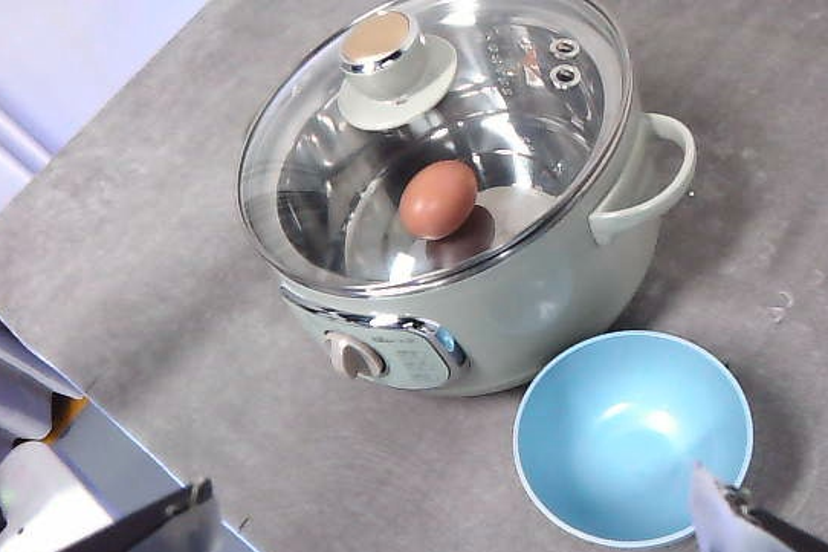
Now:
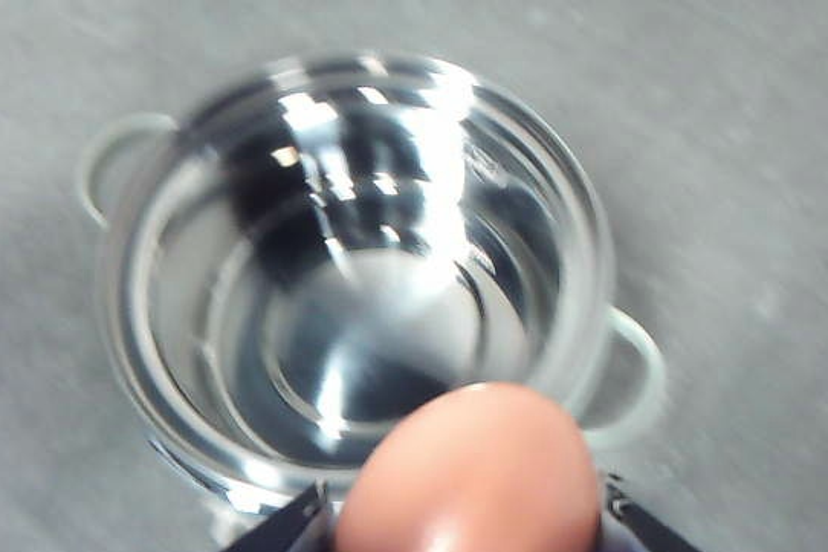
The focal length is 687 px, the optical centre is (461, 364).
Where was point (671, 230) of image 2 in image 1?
[756, 106]
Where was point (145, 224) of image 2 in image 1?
[276, 148]
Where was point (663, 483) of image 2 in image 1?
[772, 322]
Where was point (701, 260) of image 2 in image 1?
[792, 123]
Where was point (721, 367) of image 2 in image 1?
[826, 209]
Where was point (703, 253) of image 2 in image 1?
[793, 116]
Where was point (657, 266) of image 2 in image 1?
[745, 139]
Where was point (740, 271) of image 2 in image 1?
out of view
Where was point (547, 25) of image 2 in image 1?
out of view
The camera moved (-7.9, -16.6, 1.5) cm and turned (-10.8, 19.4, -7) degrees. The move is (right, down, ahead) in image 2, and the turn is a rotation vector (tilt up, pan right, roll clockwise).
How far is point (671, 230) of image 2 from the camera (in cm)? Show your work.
In image 1: (756, 106)
Lens distortion: small
Corrected for the turn = (756, 106) rotated by (10.8, -19.4, 7) degrees = (556, 2)
Parallax in y = 2 − 230 = -228 px
Pixels from centre = 2 − 364 = -362 px
Depth = (focal length × move down − pixels from centre × move ahead) ÷ parallax = (687 × (-16.6) − (-362) × 1.5) ÷ (-228) = (-11404.2 − (-543)) ÷ (-228) = -10861.2 ÷ (-228) = 47.6 cm
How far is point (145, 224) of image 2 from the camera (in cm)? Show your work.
In image 1: (276, 148)
Lens distortion: small
Corrected for the turn = (276, 148) rotated by (10.8, -19.4, 7) degrees = (2, -104)
Parallax in y = -104 − 224 = -328 px
Pixels from centre = -104 − 364 = -468 px
Depth = (focal length × move down − pixels from centre × move ahead) ÷ parallax = (687 × (-16.6) − (-468) × 1.5) ÷ (-328) = (-11404.2 − (-702)) ÷ (-328) = -10702.2 ÷ (-328) = 32.6 cm
